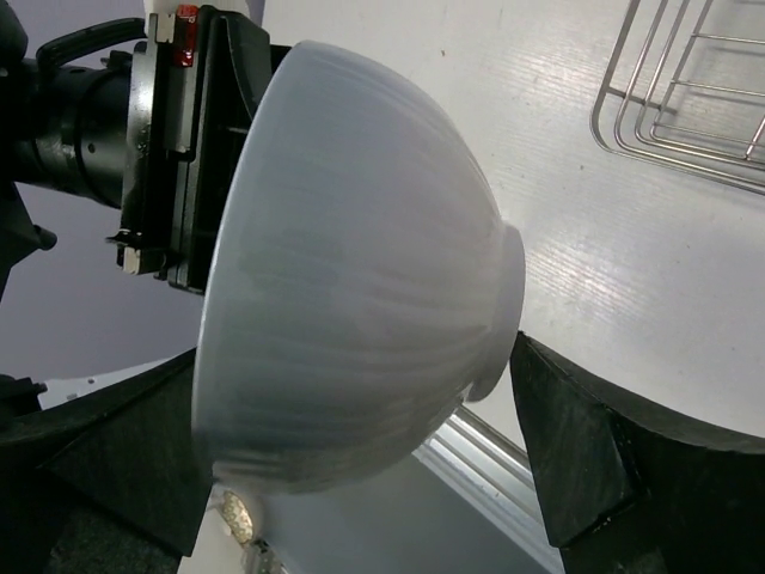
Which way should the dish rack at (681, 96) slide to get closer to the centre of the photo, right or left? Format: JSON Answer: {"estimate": "left"}
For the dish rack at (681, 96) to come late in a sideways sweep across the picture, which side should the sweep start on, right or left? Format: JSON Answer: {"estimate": "left"}
